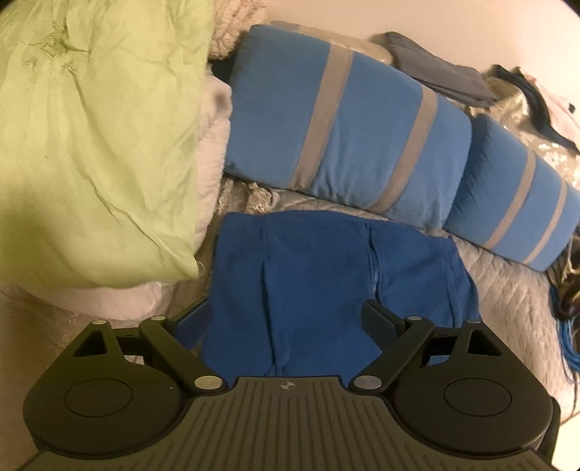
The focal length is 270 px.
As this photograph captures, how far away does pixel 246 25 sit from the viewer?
338 mm

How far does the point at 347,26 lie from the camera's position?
527 millimetres

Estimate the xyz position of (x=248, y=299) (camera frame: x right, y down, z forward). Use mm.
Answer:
(-57, 78, 351)

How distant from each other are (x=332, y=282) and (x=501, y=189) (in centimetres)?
47.5

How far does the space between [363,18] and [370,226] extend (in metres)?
0.57

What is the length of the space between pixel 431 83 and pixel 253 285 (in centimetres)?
56.9

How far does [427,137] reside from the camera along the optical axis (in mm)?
455

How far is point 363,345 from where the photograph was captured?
1.150ft

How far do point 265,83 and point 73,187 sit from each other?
0.34 meters

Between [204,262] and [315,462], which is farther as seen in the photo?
[204,262]

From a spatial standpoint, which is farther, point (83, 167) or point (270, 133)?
point (270, 133)

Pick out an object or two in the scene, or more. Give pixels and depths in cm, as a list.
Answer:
- pale green pillow (94, 144): 13.4 cm
- folded dark blue garment (326, 279): 39.8 cm

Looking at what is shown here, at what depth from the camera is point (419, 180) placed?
0.50m

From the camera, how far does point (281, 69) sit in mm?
358

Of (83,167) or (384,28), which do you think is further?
(384,28)

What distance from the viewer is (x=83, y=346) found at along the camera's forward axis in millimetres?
67

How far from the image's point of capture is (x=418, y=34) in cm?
51.5

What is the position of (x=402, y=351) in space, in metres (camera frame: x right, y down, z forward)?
(0.033, 0.033, 0.071)
